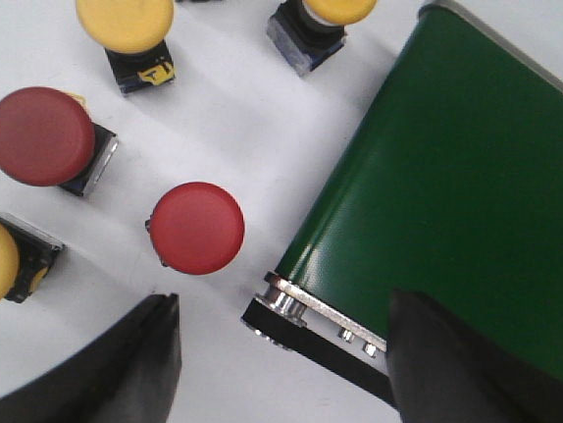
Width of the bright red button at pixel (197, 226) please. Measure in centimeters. 4
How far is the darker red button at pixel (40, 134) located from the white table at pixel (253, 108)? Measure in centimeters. 12
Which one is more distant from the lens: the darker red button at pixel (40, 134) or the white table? white table
